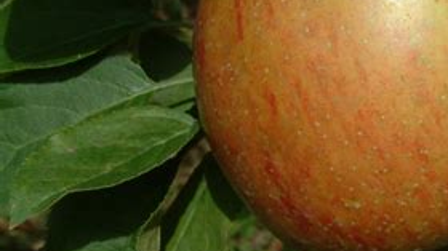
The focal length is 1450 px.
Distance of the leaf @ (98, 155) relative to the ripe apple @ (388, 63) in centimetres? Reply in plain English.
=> From the ripe apple @ (388, 63) to the leaf @ (98, 155) it is 7.0 cm.
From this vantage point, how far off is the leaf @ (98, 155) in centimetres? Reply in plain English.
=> The leaf @ (98, 155) is at a depth of 31.3 cm.
